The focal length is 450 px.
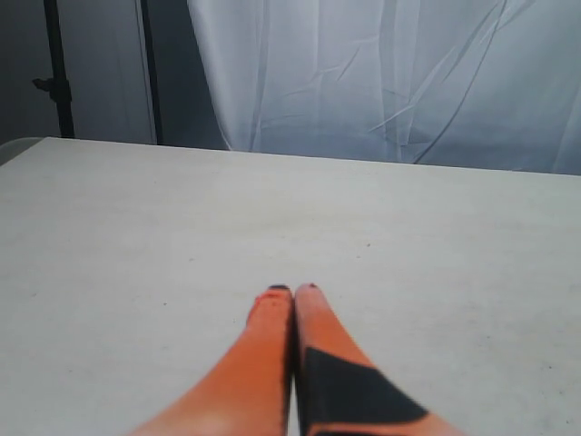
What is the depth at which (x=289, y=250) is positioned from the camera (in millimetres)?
472

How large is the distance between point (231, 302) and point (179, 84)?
0.743 metres

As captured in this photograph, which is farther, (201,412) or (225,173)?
(225,173)

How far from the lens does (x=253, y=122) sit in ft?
2.463

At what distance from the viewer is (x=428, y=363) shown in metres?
0.352

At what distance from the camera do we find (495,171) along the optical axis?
2.229 ft

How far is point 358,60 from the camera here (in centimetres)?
69.7

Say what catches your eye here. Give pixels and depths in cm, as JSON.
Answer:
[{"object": "dark stand", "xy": [57, 74], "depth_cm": 72.5}]

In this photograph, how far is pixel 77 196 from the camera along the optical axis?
550mm

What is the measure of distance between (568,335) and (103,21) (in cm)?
98.4

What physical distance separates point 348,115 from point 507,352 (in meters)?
0.465

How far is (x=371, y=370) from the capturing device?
0.078 meters

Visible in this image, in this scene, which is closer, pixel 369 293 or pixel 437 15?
pixel 369 293

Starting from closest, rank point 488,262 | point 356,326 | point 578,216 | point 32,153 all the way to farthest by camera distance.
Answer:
point 356,326
point 488,262
point 578,216
point 32,153

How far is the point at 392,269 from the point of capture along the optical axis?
454 millimetres

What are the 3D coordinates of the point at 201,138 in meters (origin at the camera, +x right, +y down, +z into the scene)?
(-0.210, -0.142, 1.071)

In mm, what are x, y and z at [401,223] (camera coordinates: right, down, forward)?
(134, 31, 531)

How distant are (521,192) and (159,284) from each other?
1.625 feet
